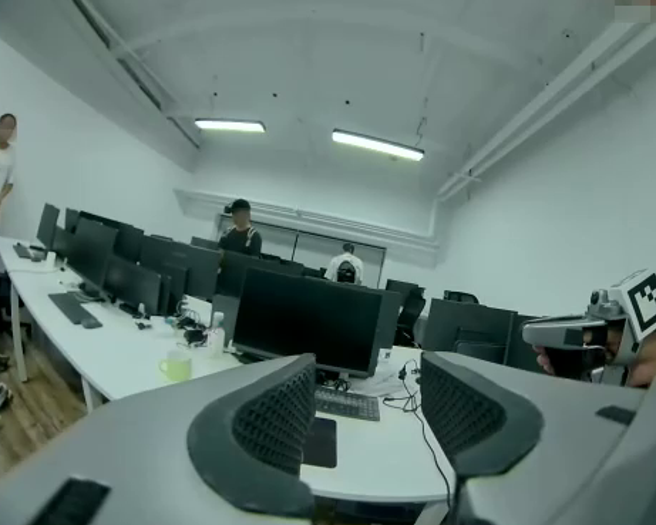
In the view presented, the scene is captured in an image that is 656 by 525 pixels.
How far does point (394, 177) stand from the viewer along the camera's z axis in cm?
360.4

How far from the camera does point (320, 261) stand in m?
4.089

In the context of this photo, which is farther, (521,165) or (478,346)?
(521,165)

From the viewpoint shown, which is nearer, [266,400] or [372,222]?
[266,400]

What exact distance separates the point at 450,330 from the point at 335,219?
2.741m

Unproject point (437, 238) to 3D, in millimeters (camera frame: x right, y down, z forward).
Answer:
(1967, -431, 3516)

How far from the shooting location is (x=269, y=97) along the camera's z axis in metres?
2.647

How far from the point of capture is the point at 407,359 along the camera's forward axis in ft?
3.977

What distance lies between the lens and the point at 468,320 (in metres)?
1.033

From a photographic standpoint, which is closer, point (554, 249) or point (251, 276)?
point (251, 276)

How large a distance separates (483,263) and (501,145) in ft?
4.748

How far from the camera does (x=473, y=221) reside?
8.557 feet

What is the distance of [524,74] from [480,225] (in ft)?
6.281

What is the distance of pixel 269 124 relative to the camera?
10.687ft

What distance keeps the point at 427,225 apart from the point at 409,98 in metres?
2.151

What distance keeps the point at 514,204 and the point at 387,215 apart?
211.5cm

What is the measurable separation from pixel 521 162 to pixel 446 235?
1.944 metres

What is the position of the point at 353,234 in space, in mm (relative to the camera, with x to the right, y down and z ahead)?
(425, -480, 3563)

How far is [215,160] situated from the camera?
406.5 centimetres

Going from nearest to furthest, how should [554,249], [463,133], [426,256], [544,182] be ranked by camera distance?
1. [554,249]
2. [544,182]
3. [463,133]
4. [426,256]

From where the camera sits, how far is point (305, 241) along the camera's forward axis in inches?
163.26

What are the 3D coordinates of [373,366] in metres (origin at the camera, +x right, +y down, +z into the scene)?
(0.199, 0.488, 0.934)

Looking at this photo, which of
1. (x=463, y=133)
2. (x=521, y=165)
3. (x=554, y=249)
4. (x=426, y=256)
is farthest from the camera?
(x=426, y=256)
